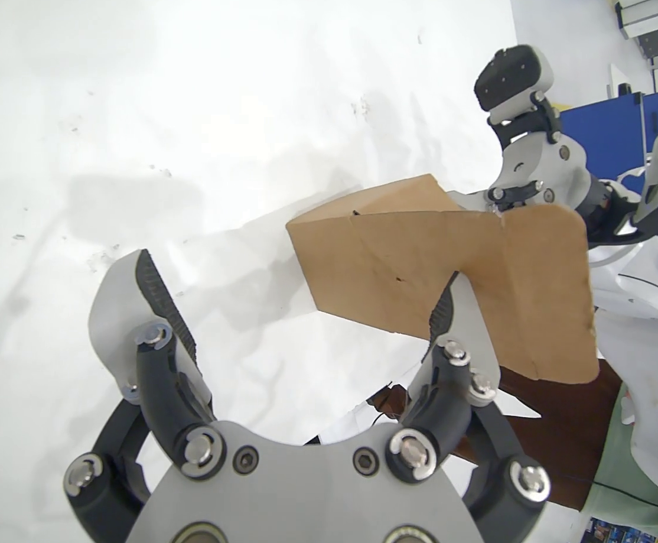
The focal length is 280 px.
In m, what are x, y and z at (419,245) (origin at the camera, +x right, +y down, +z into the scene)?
(0.040, -0.012, 0.128)

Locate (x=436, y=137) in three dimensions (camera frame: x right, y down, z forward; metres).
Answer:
(0.130, -0.161, 0.342)

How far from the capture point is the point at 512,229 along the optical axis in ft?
0.343

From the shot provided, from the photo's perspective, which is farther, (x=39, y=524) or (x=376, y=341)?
(x=376, y=341)

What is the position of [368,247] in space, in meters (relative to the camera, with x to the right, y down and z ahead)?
(0.021, -0.013, 0.155)

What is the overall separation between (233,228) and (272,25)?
0.161 metres

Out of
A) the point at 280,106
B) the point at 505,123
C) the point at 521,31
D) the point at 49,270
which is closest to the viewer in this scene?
the point at 49,270

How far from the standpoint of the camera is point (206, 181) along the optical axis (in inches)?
7.18

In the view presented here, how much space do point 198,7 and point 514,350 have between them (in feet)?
0.902

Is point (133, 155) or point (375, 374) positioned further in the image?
point (375, 374)

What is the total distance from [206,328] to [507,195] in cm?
23.8

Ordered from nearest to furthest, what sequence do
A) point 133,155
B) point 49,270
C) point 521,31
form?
point 49,270 < point 133,155 < point 521,31

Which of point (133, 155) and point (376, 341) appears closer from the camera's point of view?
point (133, 155)

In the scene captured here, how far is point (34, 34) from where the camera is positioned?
0.118 m

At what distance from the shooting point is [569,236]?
94mm

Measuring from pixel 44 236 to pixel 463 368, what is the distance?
7.94 inches

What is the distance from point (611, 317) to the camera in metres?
0.292

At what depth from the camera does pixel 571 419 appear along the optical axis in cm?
72.9

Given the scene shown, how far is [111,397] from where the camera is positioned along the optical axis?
0.157 m

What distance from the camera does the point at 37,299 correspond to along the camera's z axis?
5.18 inches

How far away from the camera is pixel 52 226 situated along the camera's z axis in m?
0.133

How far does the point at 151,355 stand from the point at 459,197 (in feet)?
0.710

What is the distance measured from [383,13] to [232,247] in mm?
286
